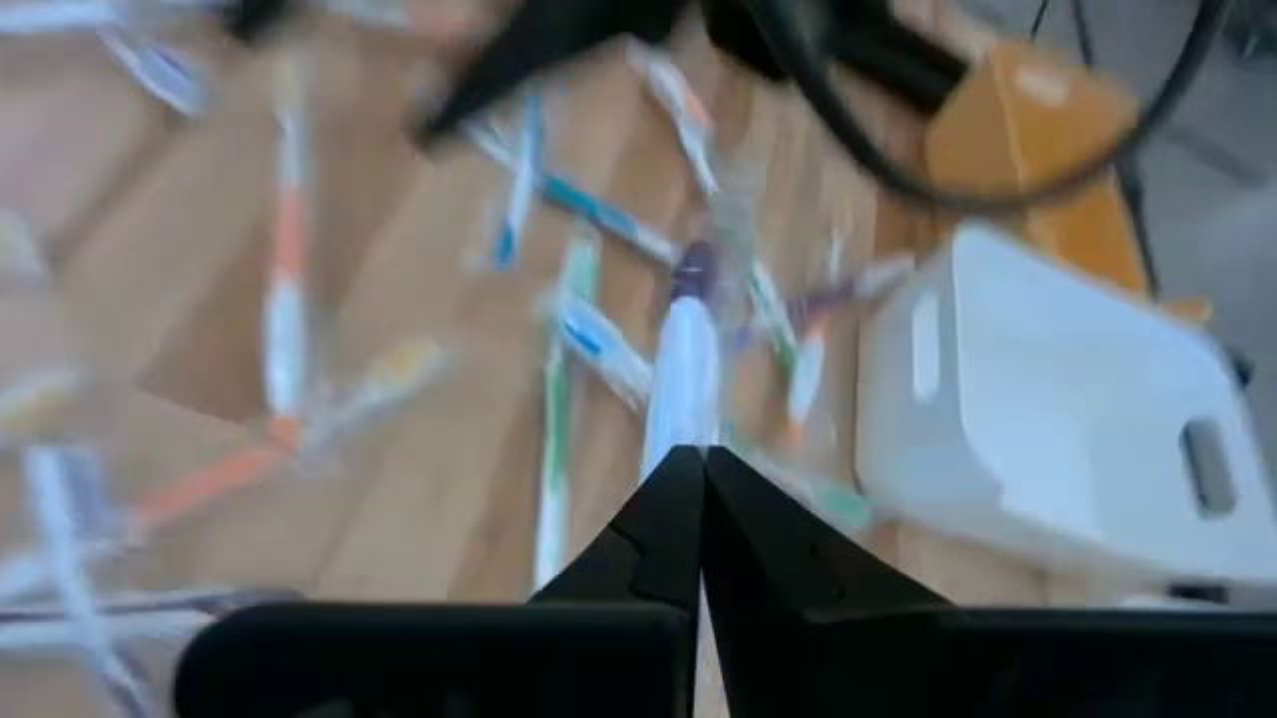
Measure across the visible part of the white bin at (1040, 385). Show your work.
Actual size: about 15.1 cm
Opposite edges: (1038, 559), (1119, 293)
Apparent size = sqrt((1119 - 1038)^2 + (559 - 293)^2) = 278 px
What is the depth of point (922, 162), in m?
0.48
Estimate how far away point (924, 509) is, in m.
0.32
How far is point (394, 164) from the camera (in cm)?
31.0
